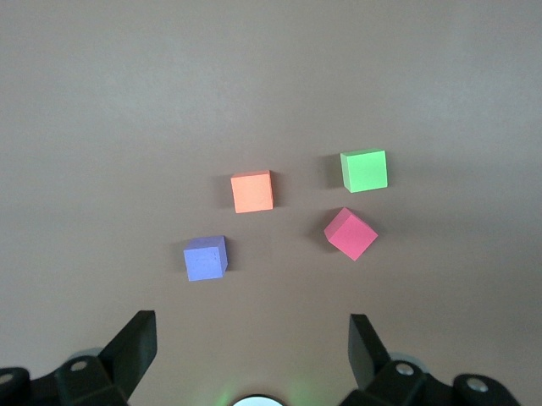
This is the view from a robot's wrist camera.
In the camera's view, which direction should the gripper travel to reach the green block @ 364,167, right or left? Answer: right
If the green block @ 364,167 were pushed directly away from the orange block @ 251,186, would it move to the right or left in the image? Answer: right
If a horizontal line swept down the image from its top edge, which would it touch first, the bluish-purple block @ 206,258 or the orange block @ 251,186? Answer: the orange block
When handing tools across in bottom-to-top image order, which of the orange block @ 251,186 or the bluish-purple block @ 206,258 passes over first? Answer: the bluish-purple block
